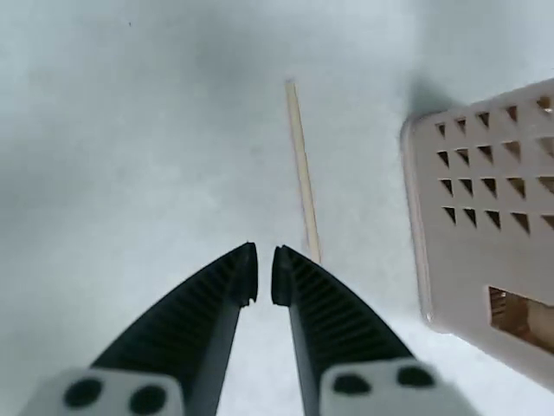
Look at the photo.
> Which of the spot at (313, 302) and the spot at (16, 331) is the camera farther from?
the spot at (16, 331)
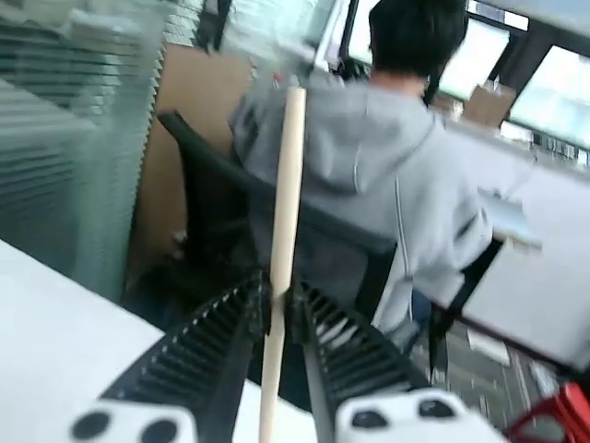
> Which of the spot at (454, 343) and the spot at (102, 17) is the camera farther from?
the spot at (454, 343)
